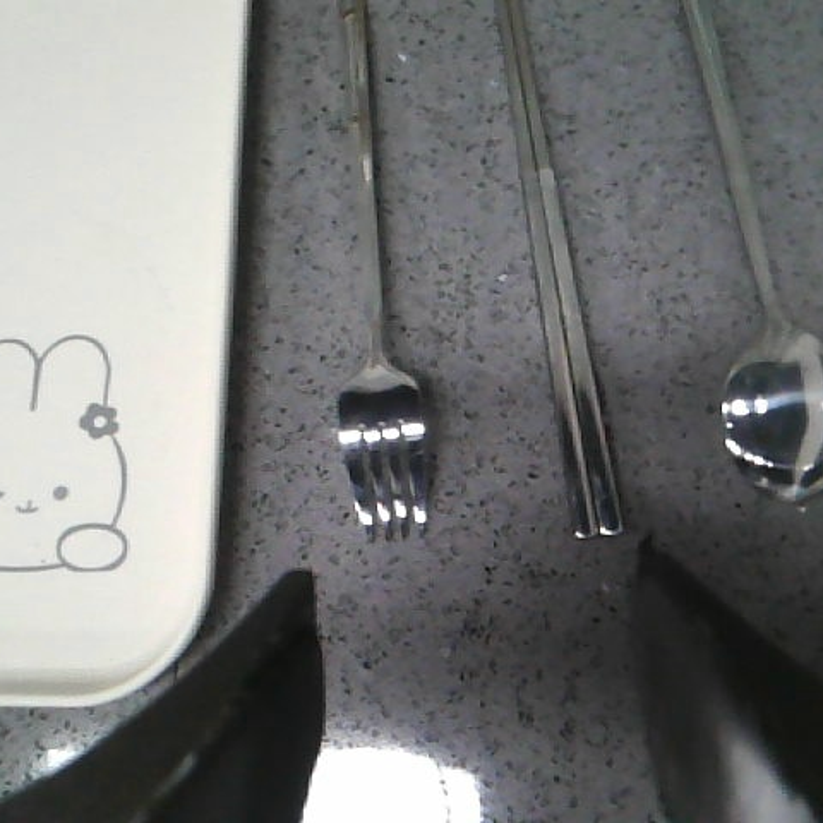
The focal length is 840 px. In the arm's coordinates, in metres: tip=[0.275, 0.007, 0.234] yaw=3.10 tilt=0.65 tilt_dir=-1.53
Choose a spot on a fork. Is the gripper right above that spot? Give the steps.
Fork: pixel (381, 410)
Spot straight below the gripper: (509, 632)
Gap right in the picture ~ -0.034 m
Gap up in the picture ~ 0.061 m
Picture right, in the arm's axes = (cos(yaw), sin(yaw)) = (cos(3.10), sin(3.10)) = (-0.999, 0.042)
Picture up, in the arm's axes = (-sin(yaw), cos(yaw)) = (-0.042, -0.999)
Move = gap right * picture right + gap up * picture up = -0.034 * (-0.999, 0.042) + 0.061 * (-0.042, -0.999) = (0.031, -0.062) m
Goal = tip + move = (0.275, 0.007) + (0.031, -0.062) = (0.306, -0.055) m
Length of the move = sqrt(0.031**2 + (-0.062)**2) = 0.069 m
Lined up (within 0.02 m)? 0.069 >= 0.02, so no
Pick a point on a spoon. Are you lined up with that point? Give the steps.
Spoon: pixel (787, 415)
Spot straight below the gripper: (509, 632)
Gap right in the picture ~ 0.082 m
Gap up in the picture ~ 0.059 m
Picture right, in the arm's axes = (cos(yaw), sin(yaw)) = (cos(3.10), sin(3.10)) = (-0.999, 0.042)
Picture up, in the arm's axes = (-sin(yaw), cos(yaw)) = (-0.042, -0.999)
Move = gap right * picture right + gap up * picture up = 0.082 * (-0.999, 0.042) + 0.059 * (-0.042, -0.999) = (-0.084, -0.055) m
Goal = tip + move = (0.275, 0.007) + (-0.084, -0.055) = (0.191, -0.048) m
Length of the move = sqrt((-0.084)**2 + (-0.055)**2) = 0.100 m
Lined up (within 0.02 m)? 0.100 >= 0.02, so no
